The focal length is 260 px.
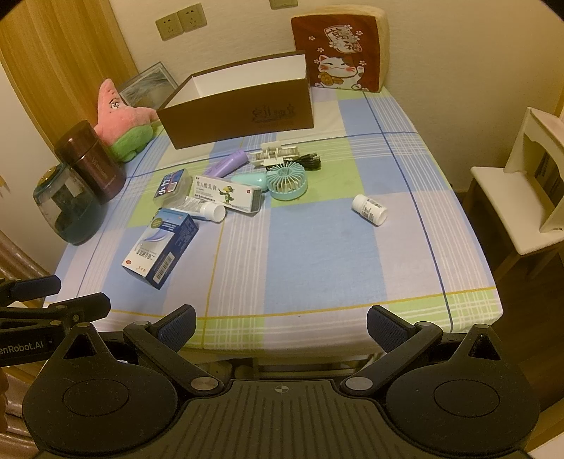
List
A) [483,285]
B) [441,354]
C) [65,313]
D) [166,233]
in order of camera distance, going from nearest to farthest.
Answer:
[441,354] < [65,313] < [483,285] < [166,233]

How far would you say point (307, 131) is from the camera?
1.722 ft

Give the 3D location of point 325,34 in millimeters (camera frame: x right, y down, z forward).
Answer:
(112, -530, 505)

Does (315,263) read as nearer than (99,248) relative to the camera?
Yes

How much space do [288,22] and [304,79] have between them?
43.3cm

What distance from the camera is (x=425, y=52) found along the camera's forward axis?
0.639m

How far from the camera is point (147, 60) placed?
27.14 inches

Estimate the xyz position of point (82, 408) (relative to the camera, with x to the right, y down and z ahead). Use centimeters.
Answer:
(-4.4, 3.7, 3.7)

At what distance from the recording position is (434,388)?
50 millimetres

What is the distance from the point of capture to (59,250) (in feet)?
1.770

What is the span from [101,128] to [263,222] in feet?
1.751

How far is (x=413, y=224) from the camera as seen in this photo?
13.43 inches

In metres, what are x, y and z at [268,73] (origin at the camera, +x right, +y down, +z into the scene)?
(-0.037, -0.479, 0.628)

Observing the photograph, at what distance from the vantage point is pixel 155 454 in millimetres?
32

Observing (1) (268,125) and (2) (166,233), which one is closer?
(2) (166,233)

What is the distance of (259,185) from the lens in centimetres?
42.1

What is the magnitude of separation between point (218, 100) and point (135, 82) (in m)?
0.453

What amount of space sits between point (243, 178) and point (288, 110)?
0.637ft

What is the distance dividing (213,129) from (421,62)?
77.3 centimetres

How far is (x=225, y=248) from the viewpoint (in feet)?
1.248

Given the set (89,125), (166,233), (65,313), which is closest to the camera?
(65,313)

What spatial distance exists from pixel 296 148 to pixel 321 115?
6.51 inches

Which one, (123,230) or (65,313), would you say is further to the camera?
(123,230)
